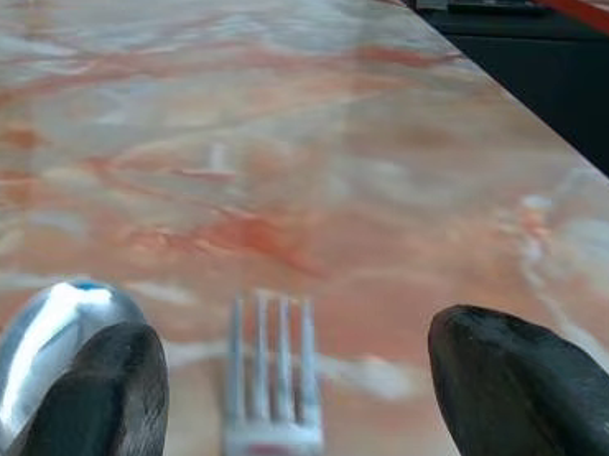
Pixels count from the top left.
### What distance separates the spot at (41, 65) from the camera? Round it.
16 inches.

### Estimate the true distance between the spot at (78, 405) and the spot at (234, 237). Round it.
7 inches.

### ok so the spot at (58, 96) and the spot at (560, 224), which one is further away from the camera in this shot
The spot at (58, 96).

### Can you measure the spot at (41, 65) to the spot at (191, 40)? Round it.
4 inches.

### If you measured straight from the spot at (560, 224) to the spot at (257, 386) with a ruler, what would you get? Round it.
6 inches.

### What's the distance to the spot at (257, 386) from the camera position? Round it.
7 inches.

